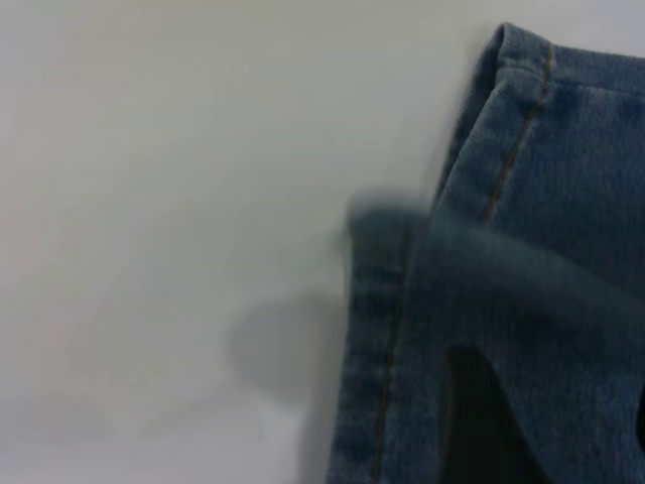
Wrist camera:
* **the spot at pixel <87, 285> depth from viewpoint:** 17.3 centimetres.
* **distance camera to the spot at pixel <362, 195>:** 18.6 centimetres.
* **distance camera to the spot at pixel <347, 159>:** 18.9 centimetres.
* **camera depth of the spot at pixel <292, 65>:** 19.9 centimetres.
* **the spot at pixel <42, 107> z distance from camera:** 19.0 centimetres.
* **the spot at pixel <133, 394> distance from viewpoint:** 16.5 centimetres.
